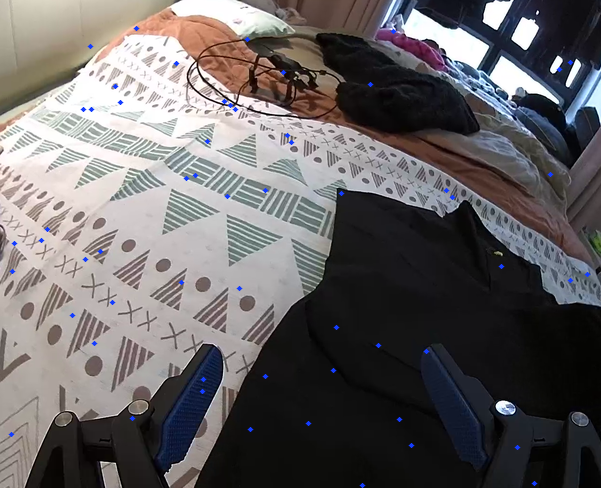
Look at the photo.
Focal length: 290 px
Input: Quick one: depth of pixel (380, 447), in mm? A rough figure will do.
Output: Around 172 millimetres.
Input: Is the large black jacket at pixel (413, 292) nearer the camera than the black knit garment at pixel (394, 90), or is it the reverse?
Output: The large black jacket.
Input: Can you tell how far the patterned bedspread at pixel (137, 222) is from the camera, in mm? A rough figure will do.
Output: Around 276 millimetres.
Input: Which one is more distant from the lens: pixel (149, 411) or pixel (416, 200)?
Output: Pixel (416, 200).
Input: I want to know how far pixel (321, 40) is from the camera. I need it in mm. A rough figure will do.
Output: Around 812 millimetres.
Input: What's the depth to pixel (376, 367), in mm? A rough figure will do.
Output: Around 223 millimetres.
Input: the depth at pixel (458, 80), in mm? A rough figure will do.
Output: Around 1257 millimetres.
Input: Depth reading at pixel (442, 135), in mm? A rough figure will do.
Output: Around 657 millimetres.
